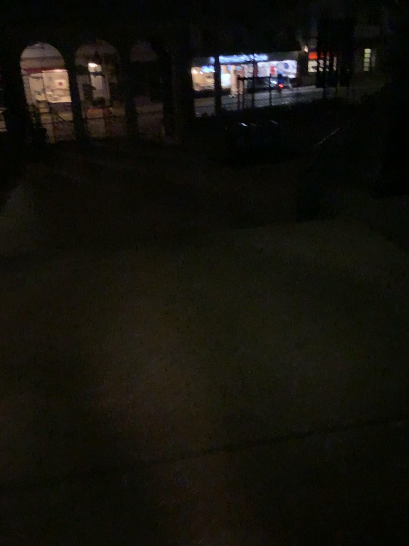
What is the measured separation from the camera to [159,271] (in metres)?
3.64

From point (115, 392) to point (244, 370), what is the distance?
2.05 ft

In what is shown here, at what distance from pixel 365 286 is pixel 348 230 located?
1.03 meters

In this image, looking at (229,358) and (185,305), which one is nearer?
(229,358)

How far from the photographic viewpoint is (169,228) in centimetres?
453

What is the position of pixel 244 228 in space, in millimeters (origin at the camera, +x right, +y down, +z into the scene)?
(339, -385, 4415)

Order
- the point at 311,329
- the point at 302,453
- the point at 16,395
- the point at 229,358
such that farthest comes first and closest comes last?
the point at 311,329 > the point at 229,358 > the point at 16,395 > the point at 302,453

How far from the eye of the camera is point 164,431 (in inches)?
84.7

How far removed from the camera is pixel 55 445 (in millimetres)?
2096

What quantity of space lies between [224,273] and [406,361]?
139cm

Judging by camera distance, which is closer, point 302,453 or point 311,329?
point 302,453

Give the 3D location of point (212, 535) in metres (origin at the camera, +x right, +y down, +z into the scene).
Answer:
(0.03, 0.86, 1.70)

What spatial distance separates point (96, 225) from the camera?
4.69 m

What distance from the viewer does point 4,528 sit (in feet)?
5.76

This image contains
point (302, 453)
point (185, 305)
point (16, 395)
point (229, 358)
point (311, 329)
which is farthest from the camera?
point (185, 305)

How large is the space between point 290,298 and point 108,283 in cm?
122

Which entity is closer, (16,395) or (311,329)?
(16,395)

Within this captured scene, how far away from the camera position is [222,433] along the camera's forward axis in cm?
212

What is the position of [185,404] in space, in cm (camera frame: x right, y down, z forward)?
(-8, 59, 230)

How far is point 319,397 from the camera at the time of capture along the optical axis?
7.57 feet

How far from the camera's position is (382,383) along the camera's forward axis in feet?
7.78

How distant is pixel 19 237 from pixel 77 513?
3.10 metres

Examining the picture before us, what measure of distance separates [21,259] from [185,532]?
2.79 m
